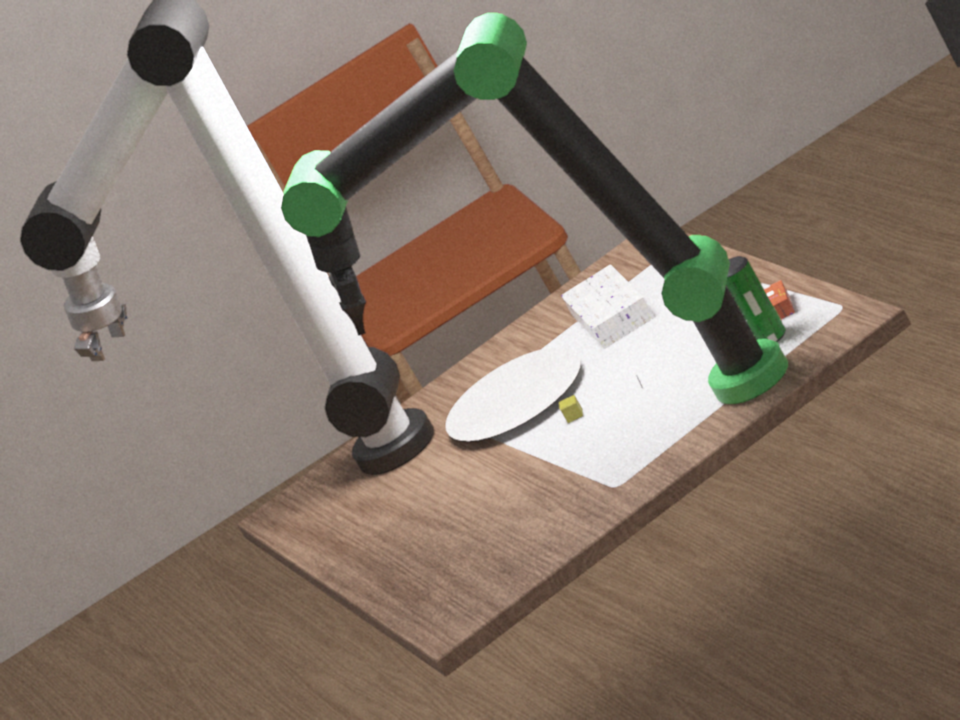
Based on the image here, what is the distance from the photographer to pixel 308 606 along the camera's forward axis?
7.129 meters

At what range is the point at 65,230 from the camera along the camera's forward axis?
5.351m

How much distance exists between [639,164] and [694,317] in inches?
107.32

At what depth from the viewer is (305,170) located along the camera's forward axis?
16.568 ft

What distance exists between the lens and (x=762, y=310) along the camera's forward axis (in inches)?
203.34

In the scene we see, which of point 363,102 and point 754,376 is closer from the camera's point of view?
point 754,376

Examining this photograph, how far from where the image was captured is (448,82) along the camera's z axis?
193.82 inches

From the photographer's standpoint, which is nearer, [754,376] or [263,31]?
[754,376]

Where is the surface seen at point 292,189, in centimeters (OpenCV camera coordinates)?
(-26.5, -24.1, 502.7)

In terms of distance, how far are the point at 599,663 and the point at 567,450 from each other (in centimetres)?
117.9

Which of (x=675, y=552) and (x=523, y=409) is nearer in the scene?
(x=523, y=409)

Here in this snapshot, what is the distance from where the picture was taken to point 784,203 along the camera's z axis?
25.011ft

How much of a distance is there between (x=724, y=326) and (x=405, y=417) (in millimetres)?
667

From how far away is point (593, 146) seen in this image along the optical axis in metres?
4.954

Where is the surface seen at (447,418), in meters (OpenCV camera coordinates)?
(-0.050, 0.090, 5.500)

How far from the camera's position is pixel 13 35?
727.5 centimetres

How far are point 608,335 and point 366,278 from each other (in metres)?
1.743
